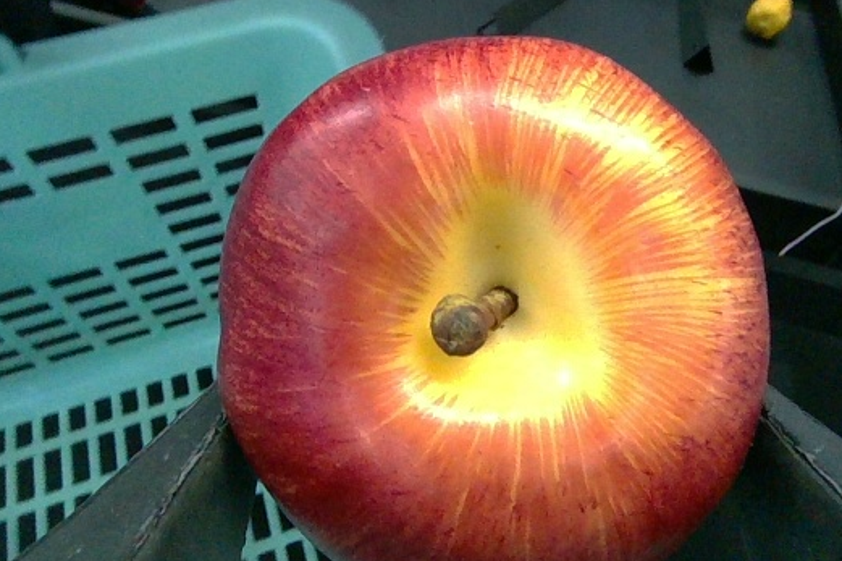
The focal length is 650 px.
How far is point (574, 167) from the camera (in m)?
0.073
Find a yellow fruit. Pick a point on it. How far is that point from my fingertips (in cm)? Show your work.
Where the fingertips would meet: at (486, 383), depth ≈ 10.0 cm
Yellow fruit: at (770, 13), depth ≈ 107.4 cm
Forward = object depth − fingertip depth = 107.4 − 10.0 = 97.4 cm
Right of the fingertips ≈ 55.3 cm
Down from the fingertips ≈ -40.2 cm
Straight-line distance = √(forward² + right² + down²) = √(97.4² + 55.3² + (-40.2)²) = 119.0 cm
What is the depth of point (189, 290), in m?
0.334
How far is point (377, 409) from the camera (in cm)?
7.1
